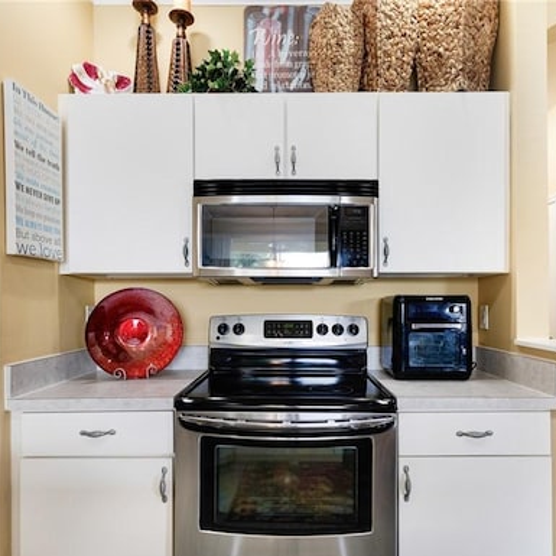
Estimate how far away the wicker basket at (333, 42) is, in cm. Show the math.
Edges: (334, 3), (334, 92)
Physical size ≈ 37.5 cm
Size in the image = 92 - 3 = 89 px
Focal length ≈ 460 px
Depth = focal length * physical size / size in the image = 460 * 37.5 / 89 = 193.8 cm
